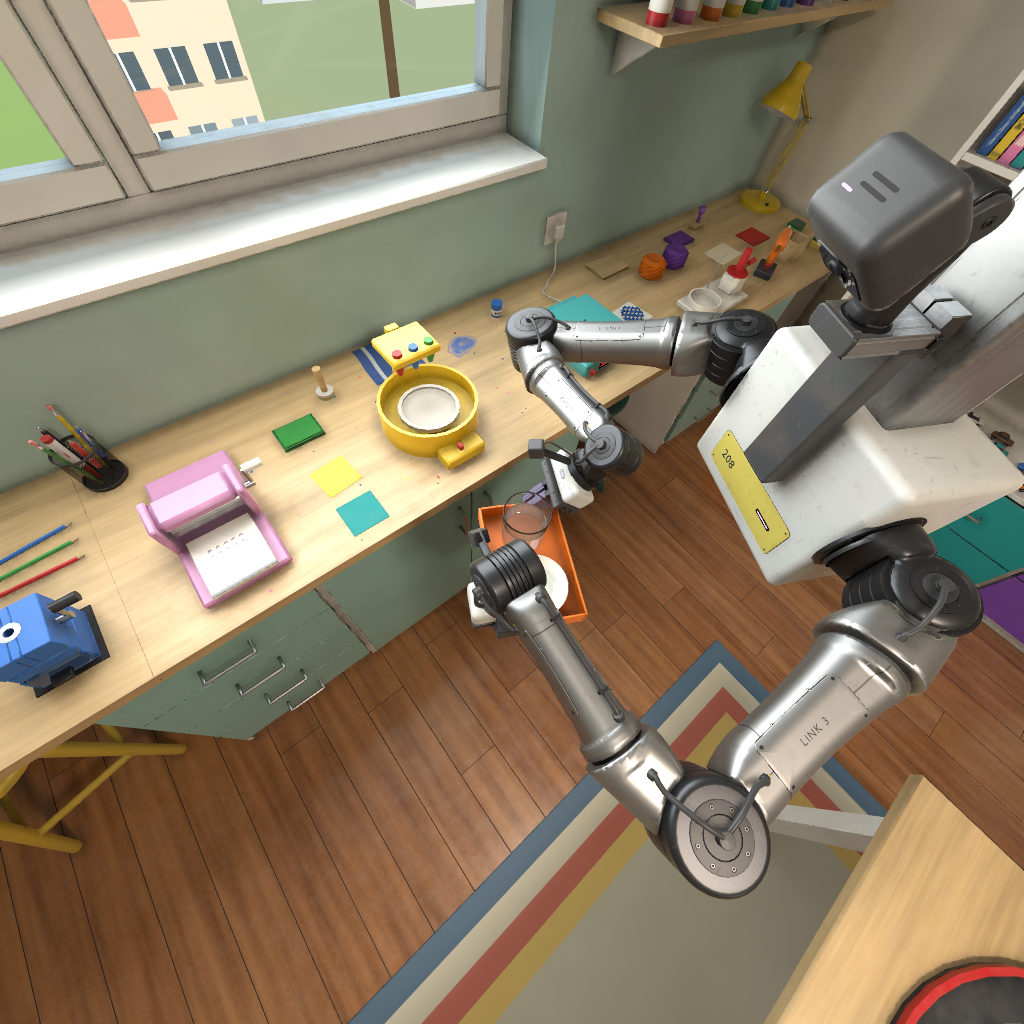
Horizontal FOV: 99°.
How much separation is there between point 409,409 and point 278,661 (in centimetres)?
69.4

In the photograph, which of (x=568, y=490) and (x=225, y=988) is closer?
(x=568, y=490)

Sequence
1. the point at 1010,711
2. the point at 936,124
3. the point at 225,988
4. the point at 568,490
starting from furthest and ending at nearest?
the point at 1010,711, the point at 936,124, the point at 225,988, the point at 568,490

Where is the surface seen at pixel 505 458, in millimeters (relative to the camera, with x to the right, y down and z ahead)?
(-16, -131, 1059)

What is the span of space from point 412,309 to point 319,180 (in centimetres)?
34.6

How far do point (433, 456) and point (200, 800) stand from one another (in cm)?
125.3

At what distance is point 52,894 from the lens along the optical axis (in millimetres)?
1158

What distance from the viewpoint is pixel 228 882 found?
1.198 m

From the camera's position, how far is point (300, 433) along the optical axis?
1.031 meters

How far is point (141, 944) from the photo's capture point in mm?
1124

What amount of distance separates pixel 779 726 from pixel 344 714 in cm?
135.0

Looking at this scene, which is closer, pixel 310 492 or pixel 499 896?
pixel 310 492

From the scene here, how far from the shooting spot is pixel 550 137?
1.137 m

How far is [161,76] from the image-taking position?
19717 millimetres

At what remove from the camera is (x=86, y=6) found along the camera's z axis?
0.645 meters

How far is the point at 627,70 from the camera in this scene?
1143 millimetres

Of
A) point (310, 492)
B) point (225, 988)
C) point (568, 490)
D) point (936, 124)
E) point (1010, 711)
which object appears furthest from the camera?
point (1010, 711)

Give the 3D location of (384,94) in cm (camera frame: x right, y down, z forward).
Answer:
(-990.5, -3243.4, 3371.1)

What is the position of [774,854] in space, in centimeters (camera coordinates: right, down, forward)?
(80.4, 104.8, 132.8)

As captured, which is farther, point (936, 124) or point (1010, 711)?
point (1010, 711)

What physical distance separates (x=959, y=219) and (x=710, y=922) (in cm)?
168.0

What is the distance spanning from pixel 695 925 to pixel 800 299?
7.828 ft

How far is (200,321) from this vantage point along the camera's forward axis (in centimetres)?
91.9
